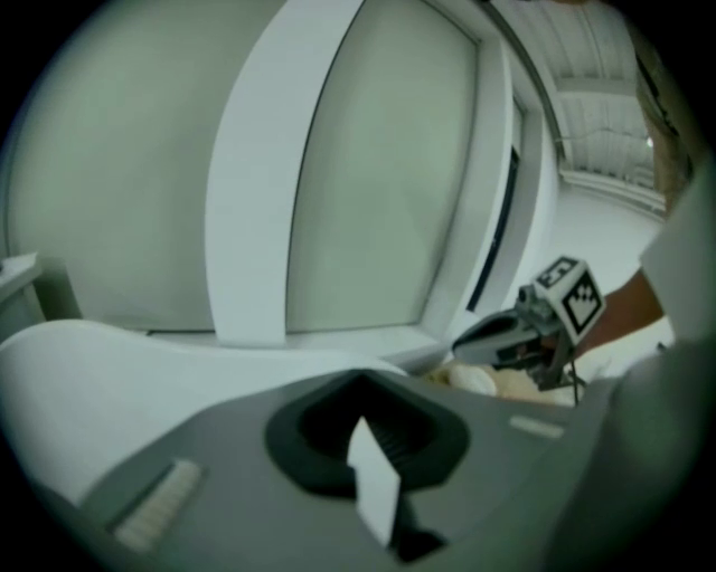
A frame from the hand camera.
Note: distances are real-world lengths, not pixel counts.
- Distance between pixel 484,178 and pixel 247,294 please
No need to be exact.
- around 1077 mm
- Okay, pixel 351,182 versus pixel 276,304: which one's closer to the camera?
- pixel 276,304
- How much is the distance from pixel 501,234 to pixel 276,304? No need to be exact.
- around 1714 mm
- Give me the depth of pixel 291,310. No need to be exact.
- around 647 mm
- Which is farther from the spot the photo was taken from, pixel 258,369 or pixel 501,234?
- pixel 501,234
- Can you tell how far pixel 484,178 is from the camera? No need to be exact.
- around 623 mm
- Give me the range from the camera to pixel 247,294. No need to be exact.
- around 390 mm
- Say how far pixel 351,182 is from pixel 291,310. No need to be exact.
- around 535 mm
